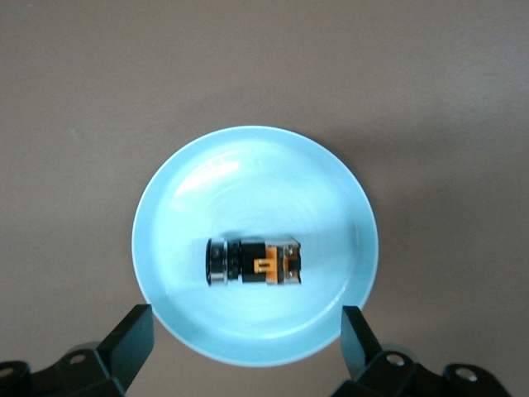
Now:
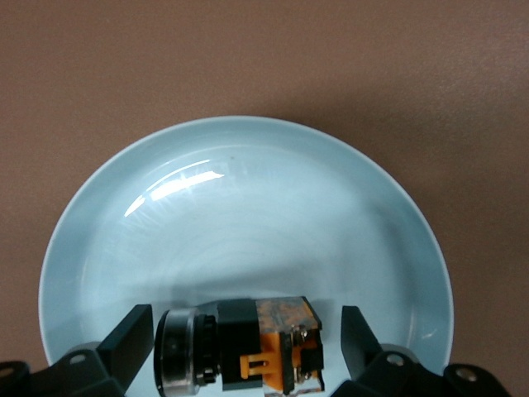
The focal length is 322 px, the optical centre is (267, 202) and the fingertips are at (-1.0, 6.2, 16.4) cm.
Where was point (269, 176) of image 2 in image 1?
[277, 166]
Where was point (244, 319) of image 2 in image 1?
[257, 242]
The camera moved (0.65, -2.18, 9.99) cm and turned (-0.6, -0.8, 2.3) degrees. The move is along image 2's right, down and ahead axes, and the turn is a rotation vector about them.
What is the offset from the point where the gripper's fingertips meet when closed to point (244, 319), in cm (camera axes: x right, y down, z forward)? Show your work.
In image 1: (257, 242)
Lens distortion: small
Without the rotation = (257, 242) rotated by (0.6, 0.8, -2.3) degrees = (263, 239)
Parallax in y = 239 - 319 = -80 px
Pixels from centre = 239 - 202 = 37 px
Depth = (focal length × move down - pixels from centre × move ahead) / parallax = (322 × (-2.18) - 37 × 9.99) / (-80) = (-701.96 - 369.63) / (-80) = -1071.59 / (-80) = 13.4 cm
Right of the camera = (x - centre x) × depth / focal length = (244 - 267) × 13.4 / 322 = -1.0 cm
Down from the camera = (y - centre y) × depth / focal length = (319 - 202) × 13.4 / 322 = 4.9 cm
Offset = (right, down, depth) - fingertips = (-1.0, 4.9, 13.4) - (-1.0, 6.2, 16.4) = (0.0, -1.3, -3.0) cm
Is that point where the fingertips would close? maybe
